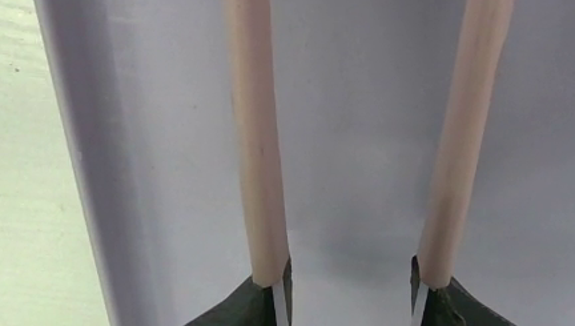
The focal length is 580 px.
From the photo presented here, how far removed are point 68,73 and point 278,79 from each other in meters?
0.048

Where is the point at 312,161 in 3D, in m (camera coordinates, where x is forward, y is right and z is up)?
(0.150, 0.007, 0.000)

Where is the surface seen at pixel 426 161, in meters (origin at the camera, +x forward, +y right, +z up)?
(0.149, 0.037, 0.000)

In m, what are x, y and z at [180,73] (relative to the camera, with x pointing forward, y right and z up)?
(0.141, -0.025, 0.021)

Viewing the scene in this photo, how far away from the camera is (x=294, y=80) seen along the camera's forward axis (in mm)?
140

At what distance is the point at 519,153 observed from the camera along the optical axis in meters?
0.147

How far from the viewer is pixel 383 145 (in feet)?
0.483

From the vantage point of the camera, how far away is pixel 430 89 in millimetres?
139

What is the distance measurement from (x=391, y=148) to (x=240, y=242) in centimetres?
5.1

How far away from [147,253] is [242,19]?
2.96 inches

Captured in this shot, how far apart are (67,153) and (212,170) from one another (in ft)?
0.119

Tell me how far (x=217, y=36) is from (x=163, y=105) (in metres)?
0.022

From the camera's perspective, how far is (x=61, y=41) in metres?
0.136

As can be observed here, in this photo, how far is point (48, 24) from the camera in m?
0.134

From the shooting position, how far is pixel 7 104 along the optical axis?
0.482 ft

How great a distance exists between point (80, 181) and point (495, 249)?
0.378 feet

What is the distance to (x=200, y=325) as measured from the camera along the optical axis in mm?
97

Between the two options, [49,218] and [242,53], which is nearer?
[242,53]

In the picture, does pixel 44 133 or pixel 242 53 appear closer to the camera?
pixel 242 53

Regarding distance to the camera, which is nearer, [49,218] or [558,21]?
[558,21]

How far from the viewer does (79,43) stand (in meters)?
0.137
